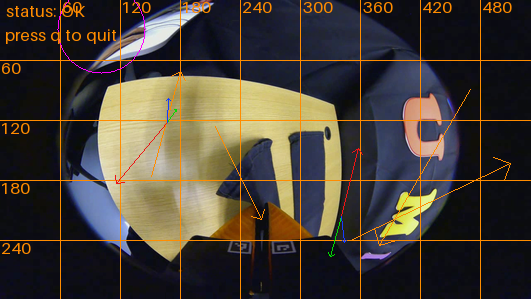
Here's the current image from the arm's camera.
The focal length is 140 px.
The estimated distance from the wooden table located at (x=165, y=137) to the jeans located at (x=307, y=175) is 377 millimeters.
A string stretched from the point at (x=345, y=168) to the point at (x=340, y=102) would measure 375 millimeters.
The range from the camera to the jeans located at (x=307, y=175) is 385 millimeters.
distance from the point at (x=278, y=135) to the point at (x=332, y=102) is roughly 481 millimeters
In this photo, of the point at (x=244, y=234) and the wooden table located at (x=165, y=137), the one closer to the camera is the point at (x=244, y=234).
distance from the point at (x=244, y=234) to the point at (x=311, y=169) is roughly 353 millimeters
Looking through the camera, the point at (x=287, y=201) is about 344 millimeters away.
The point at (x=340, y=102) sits 549 millimeters from the camera.
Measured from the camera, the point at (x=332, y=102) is 583 millimeters away.
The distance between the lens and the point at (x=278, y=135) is 325 millimeters.
